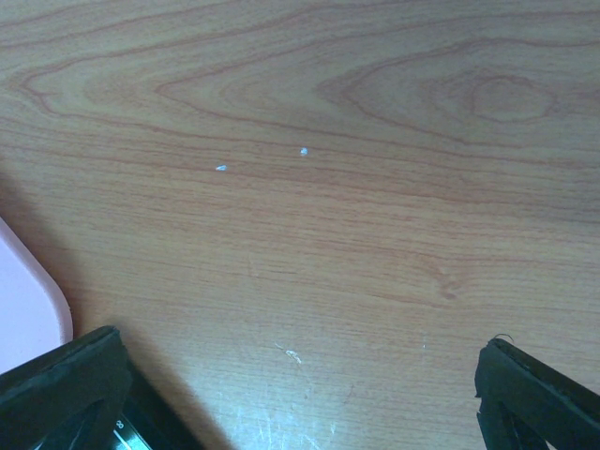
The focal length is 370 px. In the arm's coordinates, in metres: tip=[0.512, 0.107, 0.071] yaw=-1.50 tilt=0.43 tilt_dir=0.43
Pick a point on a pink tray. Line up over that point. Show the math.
Pink tray: at (36, 323)
Where the gripper would land: (327, 300)
Error right in the image ≈ -0.137 m
Error up in the image ≈ -0.017 m
Image right, in the arm's axes = (cos(yaw), sin(yaw)) = (cos(-1.50), sin(-1.50)) = (0.071, -0.997)
Image up, in the arm's axes = (-sin(yaw), cos(yaw)) = (0.997, 0.071)
Move = error right × image right + error up × image up = -0.137 × (0.071, -0.997) + (-0.017) × (0.997, 0.071) = (-0.027, 0.135) m
Goal = tip + move = (0.512, 0.107) + (-0.027, 0.135) = (0.485, 0.242) m
Length of the move = √((-0.027)² + 0.135²) = 0.138 m
Already lined up (within 0.02 m)? 0.138 ≥ 0.02, so no
